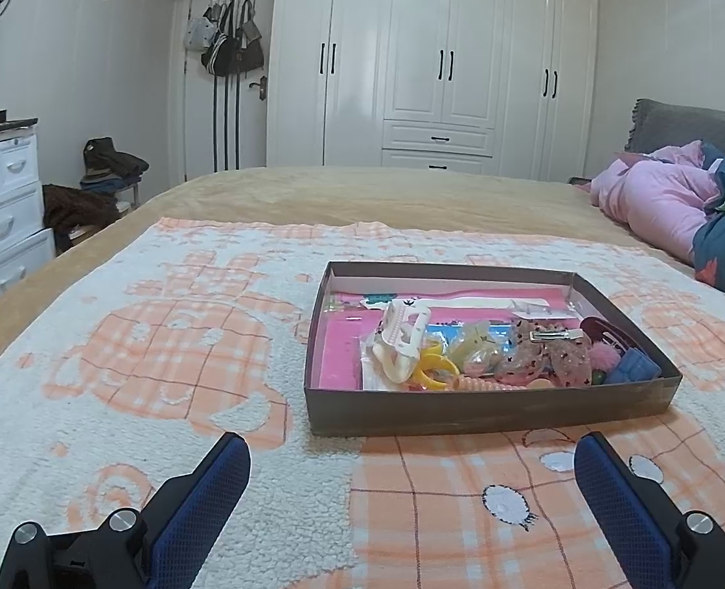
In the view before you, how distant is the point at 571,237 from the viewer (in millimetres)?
785

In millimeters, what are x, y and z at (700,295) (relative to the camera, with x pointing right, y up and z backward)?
(560, 13, -493)

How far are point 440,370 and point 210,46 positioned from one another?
339.4 centimetres

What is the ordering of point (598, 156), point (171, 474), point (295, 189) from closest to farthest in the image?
point (171, 474) < point (295, 189) < point (598, 156)

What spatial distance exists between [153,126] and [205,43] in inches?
31.25

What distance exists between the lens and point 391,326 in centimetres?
29.7

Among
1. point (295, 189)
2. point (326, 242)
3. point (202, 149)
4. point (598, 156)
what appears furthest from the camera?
point (202, 149)

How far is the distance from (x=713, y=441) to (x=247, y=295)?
0.485 m

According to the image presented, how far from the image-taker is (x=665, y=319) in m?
0.418

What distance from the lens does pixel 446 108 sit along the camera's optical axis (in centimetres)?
252.6

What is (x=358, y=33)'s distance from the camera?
2292 millimetres

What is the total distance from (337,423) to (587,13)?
11.243ft

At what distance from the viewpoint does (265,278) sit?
487 mm

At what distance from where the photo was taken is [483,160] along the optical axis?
8.783ft

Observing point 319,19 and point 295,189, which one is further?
point 319,19

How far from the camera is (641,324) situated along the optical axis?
0.398 meters

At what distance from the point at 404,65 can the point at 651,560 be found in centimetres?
286.0

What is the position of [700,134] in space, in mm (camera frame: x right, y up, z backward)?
(1546, 818, -1267)

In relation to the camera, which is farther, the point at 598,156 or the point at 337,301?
the point at 598,156

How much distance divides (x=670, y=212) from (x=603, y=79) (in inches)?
91.89

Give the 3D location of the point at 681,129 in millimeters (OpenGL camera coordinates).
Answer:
(1548, 883, -1395)

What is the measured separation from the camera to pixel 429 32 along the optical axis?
2.296 meters

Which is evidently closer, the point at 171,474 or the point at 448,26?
the point at 171,474
